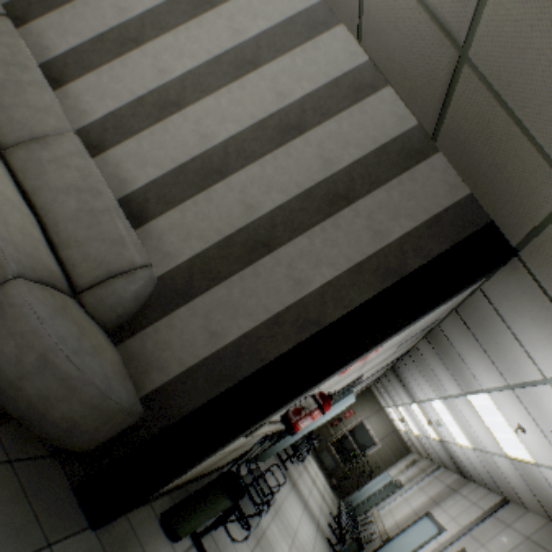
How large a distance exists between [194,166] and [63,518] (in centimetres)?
242

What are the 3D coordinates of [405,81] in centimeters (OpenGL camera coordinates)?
(94, 139, -367)

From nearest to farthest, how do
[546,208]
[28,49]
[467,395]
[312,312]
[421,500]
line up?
1. [546,208]
2. [312,312]
3. [28,49]
4. [467,395]
5. [421,500]

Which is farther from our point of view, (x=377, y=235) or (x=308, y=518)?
(x=308, y=518)

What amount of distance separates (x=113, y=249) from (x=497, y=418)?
502 cm

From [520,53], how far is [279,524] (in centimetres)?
753

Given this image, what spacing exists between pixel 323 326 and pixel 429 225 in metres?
1.06

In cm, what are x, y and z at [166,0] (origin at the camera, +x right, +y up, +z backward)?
(-85, 221, -438)

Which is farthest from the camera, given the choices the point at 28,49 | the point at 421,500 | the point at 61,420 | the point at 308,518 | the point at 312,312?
the point at 421,500

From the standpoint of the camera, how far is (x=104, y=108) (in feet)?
13.7

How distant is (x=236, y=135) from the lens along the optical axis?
13.1 feet

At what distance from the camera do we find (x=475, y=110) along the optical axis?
3.03 metres

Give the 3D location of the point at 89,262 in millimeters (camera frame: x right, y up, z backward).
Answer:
(-1200, 85, -3638)

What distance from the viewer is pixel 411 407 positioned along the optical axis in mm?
12736

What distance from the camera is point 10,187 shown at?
11.8ft

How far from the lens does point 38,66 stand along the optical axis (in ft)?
14.3

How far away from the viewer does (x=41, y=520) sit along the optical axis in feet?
9.84

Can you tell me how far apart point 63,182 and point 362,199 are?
6.85 ft

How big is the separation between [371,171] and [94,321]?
7.10ft

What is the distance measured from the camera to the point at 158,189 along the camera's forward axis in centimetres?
396

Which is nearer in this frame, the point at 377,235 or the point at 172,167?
the point at 377,235

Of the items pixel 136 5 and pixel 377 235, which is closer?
pixel 377 235

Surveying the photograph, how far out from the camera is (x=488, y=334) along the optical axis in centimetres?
491
